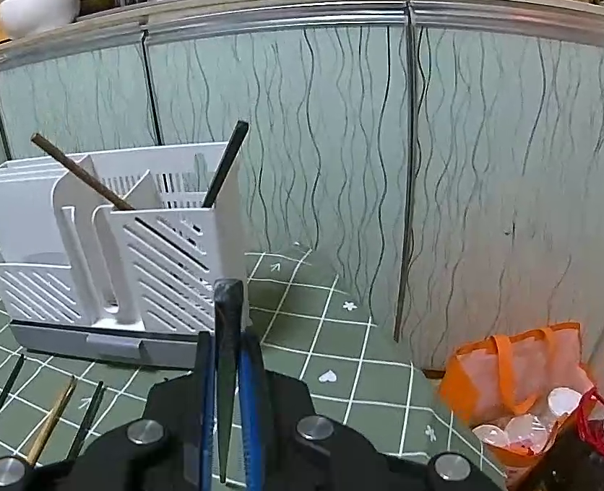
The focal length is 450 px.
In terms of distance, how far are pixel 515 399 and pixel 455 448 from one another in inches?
14.40

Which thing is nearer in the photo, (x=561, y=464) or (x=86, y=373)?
(x=86, y=373)

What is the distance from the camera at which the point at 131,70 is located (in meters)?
0.717

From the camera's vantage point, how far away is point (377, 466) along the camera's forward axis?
0.073 meters

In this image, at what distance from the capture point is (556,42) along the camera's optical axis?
20.52 inches

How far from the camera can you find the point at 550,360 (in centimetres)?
63.5

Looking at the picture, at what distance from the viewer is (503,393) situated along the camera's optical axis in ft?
1.966

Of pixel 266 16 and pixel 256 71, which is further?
pixel 256 71

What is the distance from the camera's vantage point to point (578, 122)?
566 mm

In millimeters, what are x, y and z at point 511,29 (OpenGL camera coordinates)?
(314, 300, -531)

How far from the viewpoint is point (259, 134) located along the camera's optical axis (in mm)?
726

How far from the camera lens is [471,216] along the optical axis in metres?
0.687

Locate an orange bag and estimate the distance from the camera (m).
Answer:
(523, 392), 0.618 m

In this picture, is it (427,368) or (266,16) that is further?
(427,368)

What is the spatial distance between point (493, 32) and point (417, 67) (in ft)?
0.428

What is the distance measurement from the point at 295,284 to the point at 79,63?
619 millimetres

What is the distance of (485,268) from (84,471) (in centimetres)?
74.9

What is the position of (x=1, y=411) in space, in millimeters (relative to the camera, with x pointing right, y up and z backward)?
(-270, -158, -320)
